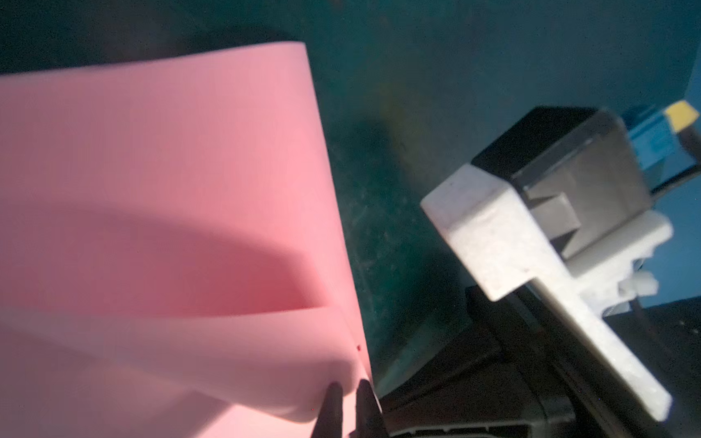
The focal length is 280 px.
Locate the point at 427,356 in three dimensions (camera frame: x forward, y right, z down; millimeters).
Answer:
(159, 45, 75)

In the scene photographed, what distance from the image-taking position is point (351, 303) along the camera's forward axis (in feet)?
0.368

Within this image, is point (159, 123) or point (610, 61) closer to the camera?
point (159, 123)

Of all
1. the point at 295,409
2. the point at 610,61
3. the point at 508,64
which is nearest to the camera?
the point at 295,409

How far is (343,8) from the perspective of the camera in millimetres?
82

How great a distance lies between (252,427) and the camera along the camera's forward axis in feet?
0.330

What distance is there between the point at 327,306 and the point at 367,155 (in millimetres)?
54

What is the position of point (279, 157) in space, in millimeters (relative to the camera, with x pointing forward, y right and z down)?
(83, -21, -17)

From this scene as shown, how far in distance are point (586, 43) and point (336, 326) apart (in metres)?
0.211

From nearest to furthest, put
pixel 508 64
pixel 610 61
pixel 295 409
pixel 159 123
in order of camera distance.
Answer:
1. pixel 159 123
2. pixel 295 409
3. pixel 508 64
4. pixel 610 61

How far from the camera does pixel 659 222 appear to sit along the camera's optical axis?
0.072m

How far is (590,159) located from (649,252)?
0.031 m

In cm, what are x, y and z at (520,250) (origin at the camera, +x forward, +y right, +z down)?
(7.4, 4.5, 0.8)

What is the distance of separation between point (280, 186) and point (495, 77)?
0.111 m

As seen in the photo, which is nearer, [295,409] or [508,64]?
[295,409]

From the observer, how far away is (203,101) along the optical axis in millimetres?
70

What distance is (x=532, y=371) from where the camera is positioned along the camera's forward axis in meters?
0.108

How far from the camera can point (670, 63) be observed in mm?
268

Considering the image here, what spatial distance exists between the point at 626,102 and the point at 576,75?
0.107m

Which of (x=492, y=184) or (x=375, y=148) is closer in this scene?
(x=492, y=184)

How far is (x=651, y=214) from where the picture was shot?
2.89 inches

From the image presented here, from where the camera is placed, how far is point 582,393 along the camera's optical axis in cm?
9.9

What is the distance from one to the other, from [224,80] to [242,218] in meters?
0.035
